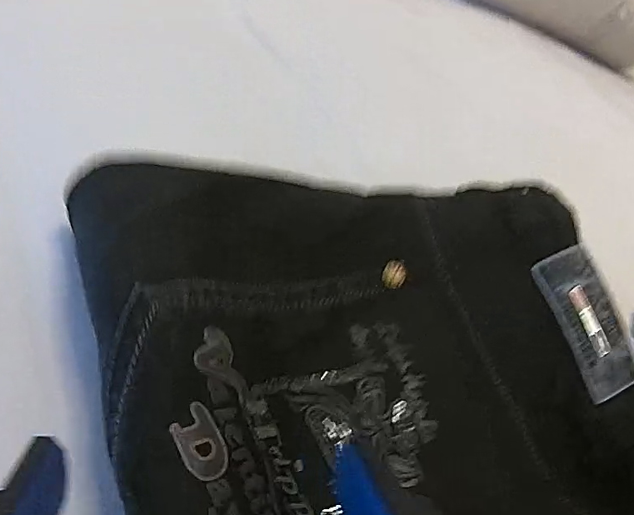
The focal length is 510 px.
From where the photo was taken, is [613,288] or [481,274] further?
[613,288]

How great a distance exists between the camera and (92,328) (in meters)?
0.200

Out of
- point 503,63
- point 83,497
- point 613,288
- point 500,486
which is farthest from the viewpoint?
point 503,63

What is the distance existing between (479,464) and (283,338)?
96mm

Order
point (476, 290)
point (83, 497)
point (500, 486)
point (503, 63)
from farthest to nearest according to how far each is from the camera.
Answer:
point (503, 63), point (476, 290), point (500, 486), point (83, 497)

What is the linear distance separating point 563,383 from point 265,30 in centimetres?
40.2

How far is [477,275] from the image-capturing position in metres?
0.260

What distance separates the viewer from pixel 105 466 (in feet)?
0.534

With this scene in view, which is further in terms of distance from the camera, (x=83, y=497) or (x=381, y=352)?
(x=381, y=352)

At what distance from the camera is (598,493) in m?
0.203

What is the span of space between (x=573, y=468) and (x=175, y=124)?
299 mm

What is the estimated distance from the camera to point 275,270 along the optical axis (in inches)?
8.31

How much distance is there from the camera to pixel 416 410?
199 mm

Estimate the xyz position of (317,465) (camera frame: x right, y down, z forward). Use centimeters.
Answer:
(0.2, 7.0, 16.8)

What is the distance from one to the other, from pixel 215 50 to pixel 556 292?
323 millimetres

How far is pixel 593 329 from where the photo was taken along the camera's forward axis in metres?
0.253

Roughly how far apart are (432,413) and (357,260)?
77mm

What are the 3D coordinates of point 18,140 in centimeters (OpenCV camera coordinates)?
(-17.4, -7.6, 26.8)

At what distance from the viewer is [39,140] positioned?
27.3 centimetres

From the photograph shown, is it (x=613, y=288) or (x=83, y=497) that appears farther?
(x=613, y=288)

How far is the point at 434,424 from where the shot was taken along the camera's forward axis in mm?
198

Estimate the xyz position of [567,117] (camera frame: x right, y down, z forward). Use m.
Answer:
(0.325, -0.181, 0.588)

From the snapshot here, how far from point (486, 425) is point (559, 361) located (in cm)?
6.5
